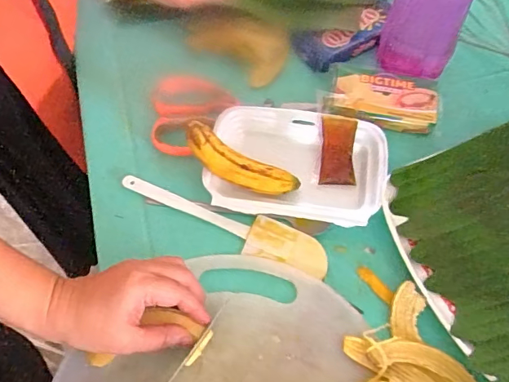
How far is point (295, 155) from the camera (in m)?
0.466
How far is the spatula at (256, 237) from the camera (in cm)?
46.1
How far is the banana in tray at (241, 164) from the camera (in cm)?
45.9
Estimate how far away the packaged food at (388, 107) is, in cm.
51.0
